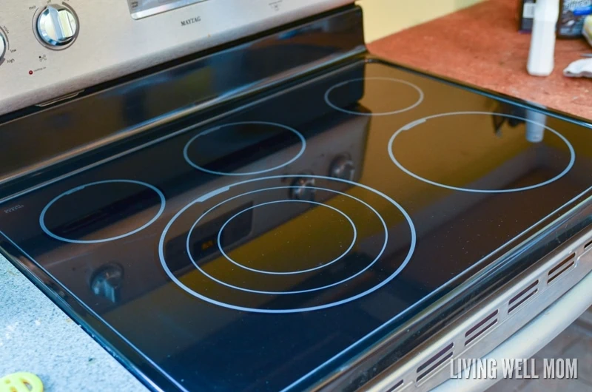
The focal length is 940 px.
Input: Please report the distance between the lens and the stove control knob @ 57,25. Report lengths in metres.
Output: The depth is 1.181m.
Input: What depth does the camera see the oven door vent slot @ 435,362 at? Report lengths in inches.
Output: Close to 39.1in.
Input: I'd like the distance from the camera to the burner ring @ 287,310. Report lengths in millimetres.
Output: That's 986mm.
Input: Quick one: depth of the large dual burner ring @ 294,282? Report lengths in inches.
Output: Approximately 40.4in.
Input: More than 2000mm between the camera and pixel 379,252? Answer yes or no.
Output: No
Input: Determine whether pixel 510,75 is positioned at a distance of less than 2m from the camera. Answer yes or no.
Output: Yes
